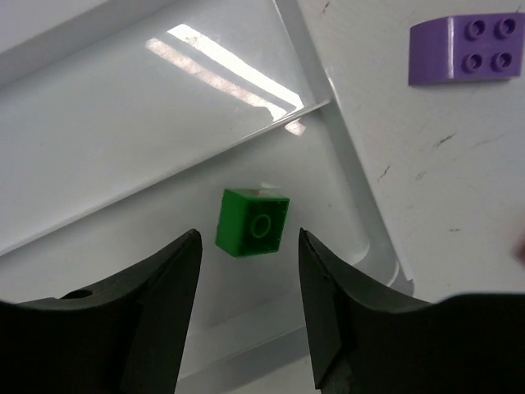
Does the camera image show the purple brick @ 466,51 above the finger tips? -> Yes.
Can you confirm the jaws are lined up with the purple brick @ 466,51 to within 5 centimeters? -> No.
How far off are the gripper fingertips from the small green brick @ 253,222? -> 1.6 centimeters away.
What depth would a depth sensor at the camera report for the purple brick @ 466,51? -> Close to 16.9 centimeters.
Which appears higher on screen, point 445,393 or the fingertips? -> The fingertips are higher in the image.
